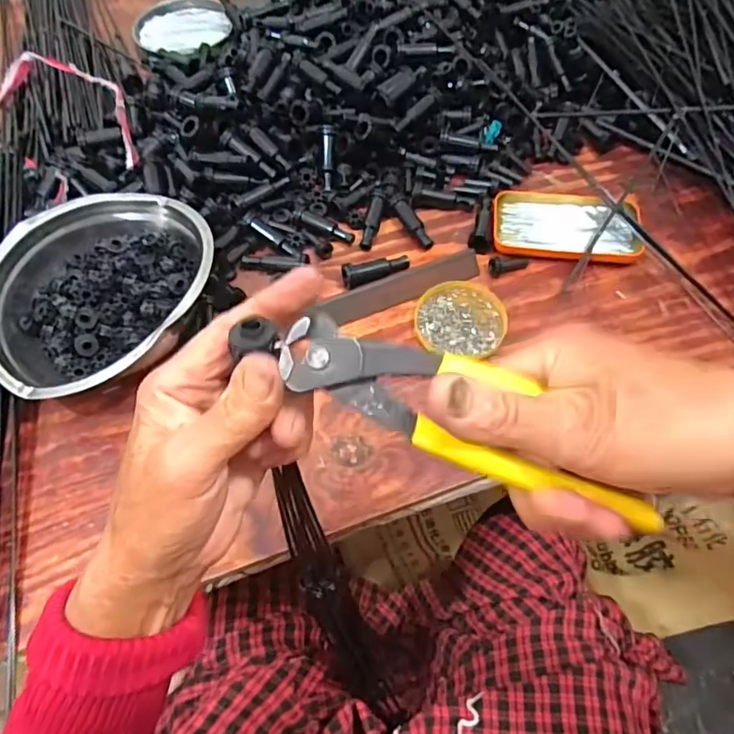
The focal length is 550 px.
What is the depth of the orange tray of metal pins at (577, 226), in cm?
56.2
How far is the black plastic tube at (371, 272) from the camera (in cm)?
53.4
